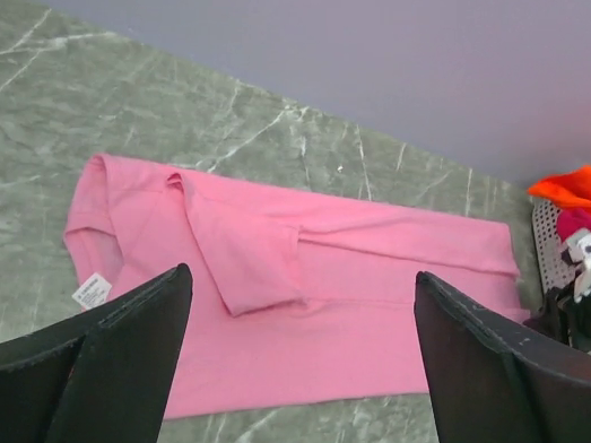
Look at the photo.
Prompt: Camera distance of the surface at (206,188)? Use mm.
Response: 510

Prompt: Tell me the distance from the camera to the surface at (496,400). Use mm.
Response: 79

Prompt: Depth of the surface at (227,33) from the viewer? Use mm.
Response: 543

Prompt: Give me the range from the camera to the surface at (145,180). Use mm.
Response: 479

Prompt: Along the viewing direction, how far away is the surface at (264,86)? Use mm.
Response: 617

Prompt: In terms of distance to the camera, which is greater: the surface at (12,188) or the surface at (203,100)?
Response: surface at (203,100)

